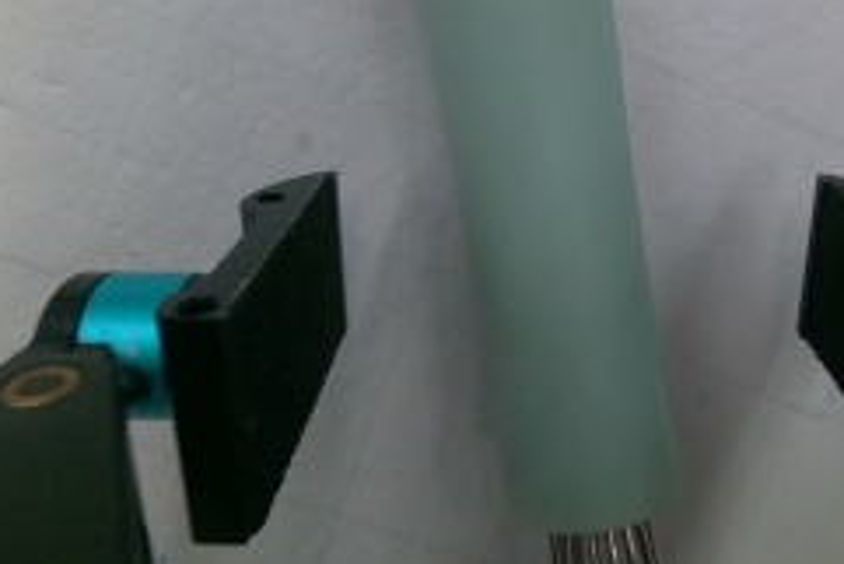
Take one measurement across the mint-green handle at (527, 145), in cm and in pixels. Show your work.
Real size ≈ 2.1 cm
Endpoints: (453, 156), (623, 132)
Size in pixels = √((623 - 453)² + (156 - 132)²) = 172 px
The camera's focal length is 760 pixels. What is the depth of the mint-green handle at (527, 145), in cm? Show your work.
Distance from the camera = focal length × real size / size in pixels = 760 × 2.1 / 172 = 9.3 cm
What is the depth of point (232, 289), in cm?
6.5
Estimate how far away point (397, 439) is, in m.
0.114
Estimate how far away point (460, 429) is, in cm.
11.4
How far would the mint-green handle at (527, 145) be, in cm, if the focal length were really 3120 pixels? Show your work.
Distance from the camera = focal length × real size / size in pixels = 3120 × 2.1 / 172 = 38.1 cm
